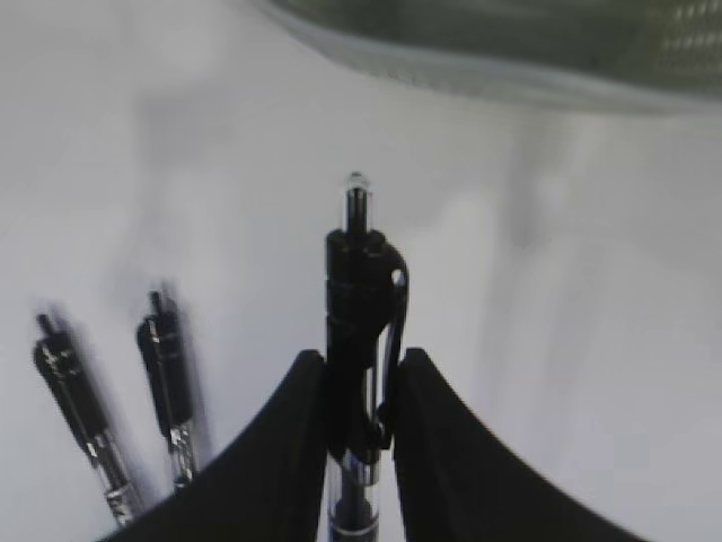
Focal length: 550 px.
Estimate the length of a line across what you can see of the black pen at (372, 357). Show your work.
Real size ≈ 1.4 cm
Edges: (327, 357), (397, 357)
Size in the image = 397 − 327 = 70 px
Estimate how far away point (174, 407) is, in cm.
22.5
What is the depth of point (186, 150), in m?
0.22
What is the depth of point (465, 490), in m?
0.07
